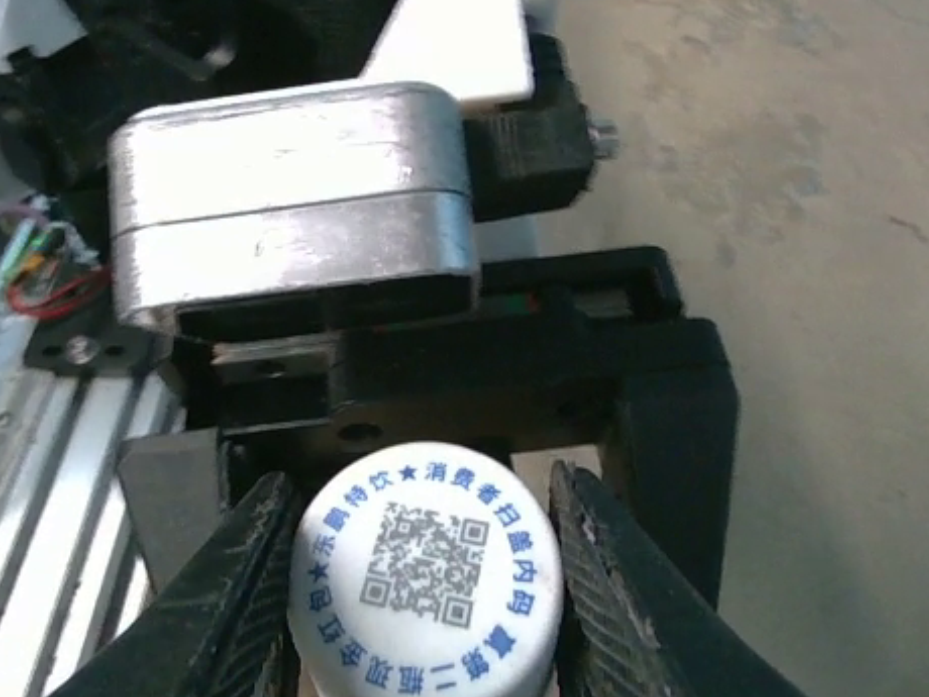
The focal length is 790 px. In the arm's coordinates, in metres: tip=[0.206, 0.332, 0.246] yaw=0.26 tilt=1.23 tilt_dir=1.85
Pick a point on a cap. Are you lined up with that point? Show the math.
Cap: pixel (421, 580)
Going straight down, the gripper lands at: (428, 511)
Error right in the picture ≈ 0.000 m
Error up in the picture ≈ -0.011 m
Picture right, in the arm's axes = (cos(yaw), sin(yaw)) = (cos(0.26), sin(0.26)) = (0.966, 0.257)
Picture up, in the arm's axes = (-sin(yaw), cos(yaw)) = (-0.257, 0.966)
Move = error right · picture right + error up · picture up = 0.000 · (0.966, 0.257) + (-0.011) · (-0.257, 0.966) = (0.003, -0.011) m
New position = tip + move = (0.206, 0.332) + (0.003, -0.011) = (0.209, 0.321) m
Distance to move = √(0.003² + (-0.011)²) = 0.011 m
Lined up (within 0.02 m)? 0.011 < 0.02, so yes
